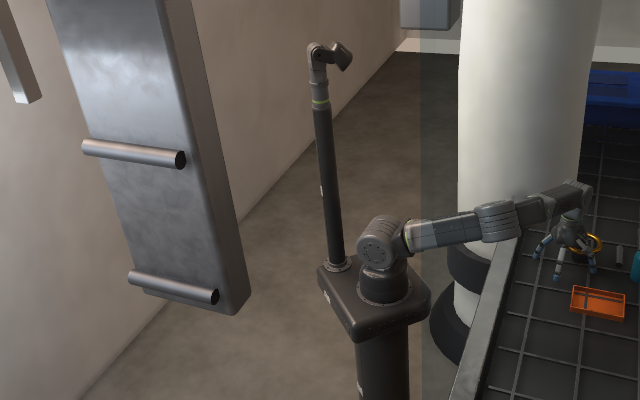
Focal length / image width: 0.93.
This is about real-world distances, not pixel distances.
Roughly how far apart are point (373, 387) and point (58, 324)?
1.354 metres

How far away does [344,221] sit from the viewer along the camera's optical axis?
354.6 cm

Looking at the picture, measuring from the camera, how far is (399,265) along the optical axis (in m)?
1.688

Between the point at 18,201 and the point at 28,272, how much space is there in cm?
28.2

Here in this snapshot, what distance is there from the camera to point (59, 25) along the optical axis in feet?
4.697

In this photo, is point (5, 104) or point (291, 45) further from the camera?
point (291, 45)

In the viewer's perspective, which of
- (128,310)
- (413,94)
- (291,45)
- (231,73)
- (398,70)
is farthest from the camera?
(398,70)

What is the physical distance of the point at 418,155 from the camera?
412.4cm

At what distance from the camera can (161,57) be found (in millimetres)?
1356

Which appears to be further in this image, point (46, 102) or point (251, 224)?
point (251, 224)

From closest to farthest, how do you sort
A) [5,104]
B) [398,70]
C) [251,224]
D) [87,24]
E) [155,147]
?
1. [87,24]
2. [155,147]
3. [5,104]
4. [251,224]
5. [398,70]

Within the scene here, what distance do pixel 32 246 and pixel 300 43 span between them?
236.1cm

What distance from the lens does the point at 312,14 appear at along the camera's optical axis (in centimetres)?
414.1

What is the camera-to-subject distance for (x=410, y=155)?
162.79 inches

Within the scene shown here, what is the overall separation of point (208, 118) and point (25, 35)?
1.036 meters

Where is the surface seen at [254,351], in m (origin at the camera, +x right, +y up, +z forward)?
(-0.300, -0.694, 2.746)

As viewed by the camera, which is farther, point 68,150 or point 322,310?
point 322,310

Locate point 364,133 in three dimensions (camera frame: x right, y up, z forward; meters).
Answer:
(0.333, 0.497, 4.481)

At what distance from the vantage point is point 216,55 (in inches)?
124.89

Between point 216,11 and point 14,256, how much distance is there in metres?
1.608

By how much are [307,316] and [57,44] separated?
161.2 centimetres

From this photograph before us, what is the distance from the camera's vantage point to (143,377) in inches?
105.47

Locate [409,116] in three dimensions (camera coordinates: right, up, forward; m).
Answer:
(0.694, 0.648, 4.651)
